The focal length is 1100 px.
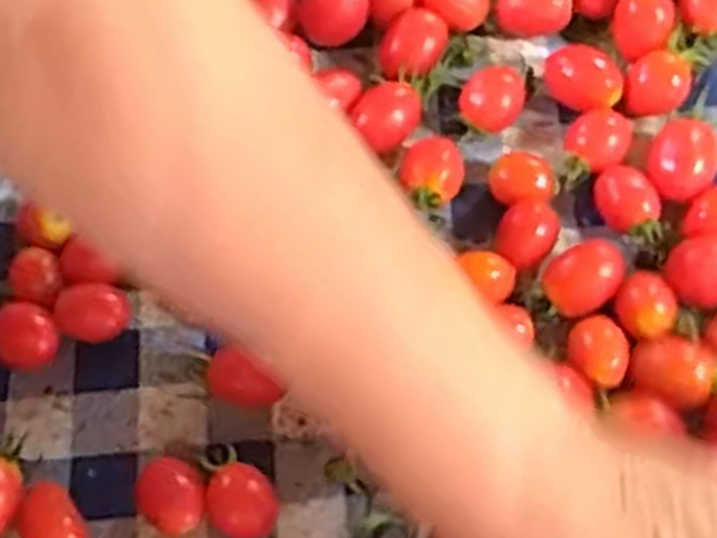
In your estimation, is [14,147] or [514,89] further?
[514,89]

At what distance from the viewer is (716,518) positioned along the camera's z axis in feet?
1.09

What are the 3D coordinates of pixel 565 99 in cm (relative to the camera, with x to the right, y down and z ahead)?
(8.4, -6.9, 44.7)

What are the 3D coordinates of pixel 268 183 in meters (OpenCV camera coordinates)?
(-0.022, -0.021, 0.276)

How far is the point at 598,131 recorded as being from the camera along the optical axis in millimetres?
437

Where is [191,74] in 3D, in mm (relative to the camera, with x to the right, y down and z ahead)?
(-39, -46, 262)

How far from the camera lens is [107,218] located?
0.29 metres

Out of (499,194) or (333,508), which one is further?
(499,194)

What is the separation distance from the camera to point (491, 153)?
1.479 ft

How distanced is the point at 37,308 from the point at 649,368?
0.23 m

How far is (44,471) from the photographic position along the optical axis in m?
0.40

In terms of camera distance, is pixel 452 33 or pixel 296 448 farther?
pixel 452 33

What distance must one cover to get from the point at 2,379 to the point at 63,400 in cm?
2.8

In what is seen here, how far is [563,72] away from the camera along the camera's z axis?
44.8 centimetres

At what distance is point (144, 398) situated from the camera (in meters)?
0.41

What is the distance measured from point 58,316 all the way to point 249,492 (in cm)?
10.0

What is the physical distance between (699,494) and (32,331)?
0.24 meters

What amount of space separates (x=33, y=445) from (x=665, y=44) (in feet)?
0.96

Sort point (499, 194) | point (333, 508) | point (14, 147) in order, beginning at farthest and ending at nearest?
point (499, 194)
point (333, 508)
point (14, 147)

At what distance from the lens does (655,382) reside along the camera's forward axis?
0.39m

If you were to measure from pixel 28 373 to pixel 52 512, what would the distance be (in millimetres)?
60

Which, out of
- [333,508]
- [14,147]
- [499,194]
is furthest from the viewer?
[499,194]

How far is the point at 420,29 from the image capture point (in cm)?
45.8
